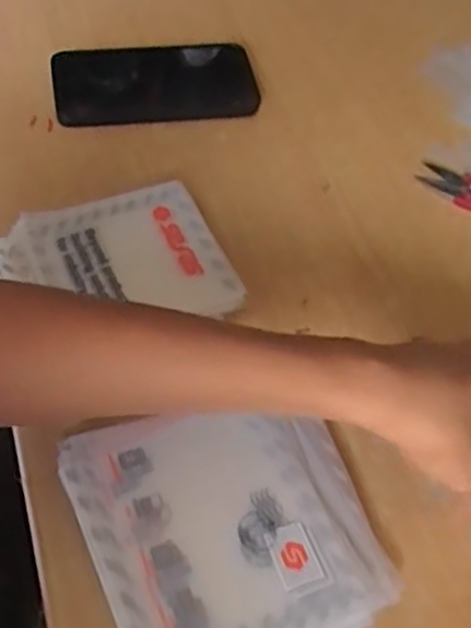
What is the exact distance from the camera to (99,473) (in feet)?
1.261

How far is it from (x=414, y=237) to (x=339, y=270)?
65 millimetres

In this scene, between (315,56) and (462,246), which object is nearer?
(462,246)

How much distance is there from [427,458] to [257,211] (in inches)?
8.53

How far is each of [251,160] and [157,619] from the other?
0.315m

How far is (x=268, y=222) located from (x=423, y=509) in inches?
7.96

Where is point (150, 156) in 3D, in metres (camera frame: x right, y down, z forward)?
(-0.063, -0.115, 0.530)

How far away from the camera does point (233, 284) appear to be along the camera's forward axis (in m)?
0.458

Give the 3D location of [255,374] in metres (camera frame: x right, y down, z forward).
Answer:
(0.008, 0.026, 0.334)

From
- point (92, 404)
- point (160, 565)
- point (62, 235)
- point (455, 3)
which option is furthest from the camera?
point (455, 3)

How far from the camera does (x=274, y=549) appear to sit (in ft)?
1.251

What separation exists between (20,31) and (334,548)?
431mm

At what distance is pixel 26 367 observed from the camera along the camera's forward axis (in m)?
0.315

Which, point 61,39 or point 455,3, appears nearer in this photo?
point 61,39

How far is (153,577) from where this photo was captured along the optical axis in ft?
1.200

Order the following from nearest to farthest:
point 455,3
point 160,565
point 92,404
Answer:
point 92,404 → point 160,565 → point 455,3

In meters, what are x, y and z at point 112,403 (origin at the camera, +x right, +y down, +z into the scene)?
(-0.056, 0.039, 0.331)

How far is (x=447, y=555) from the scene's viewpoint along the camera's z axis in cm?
41.6

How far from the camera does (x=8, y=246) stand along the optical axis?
0.446m

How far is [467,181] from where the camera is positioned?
554 millimetres

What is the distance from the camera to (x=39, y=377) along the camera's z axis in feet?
1.043

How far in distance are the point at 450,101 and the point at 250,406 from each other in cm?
37.5

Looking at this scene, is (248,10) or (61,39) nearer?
(61,39)
